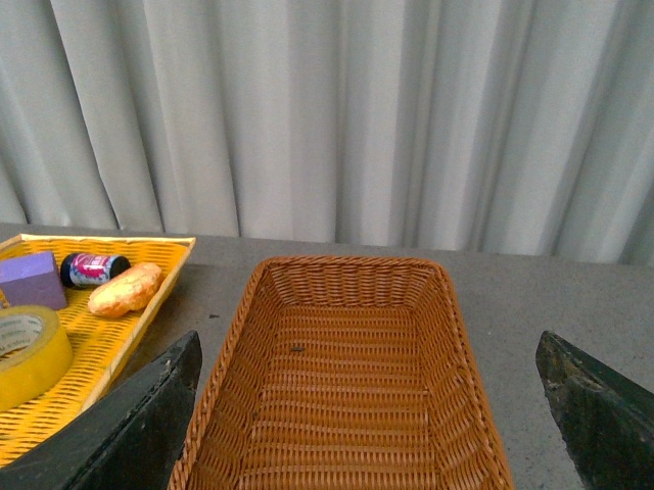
Find the distance between point x=58, y=99 and the camera. [cm] Leave out the unit.
61.4
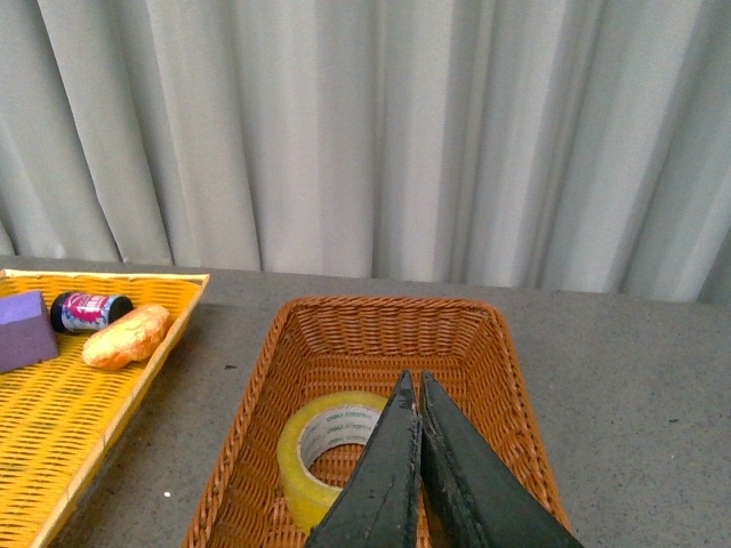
Find the distance between point x=411, y=347 and the camera. [cm] Leave out the unit.
51.2
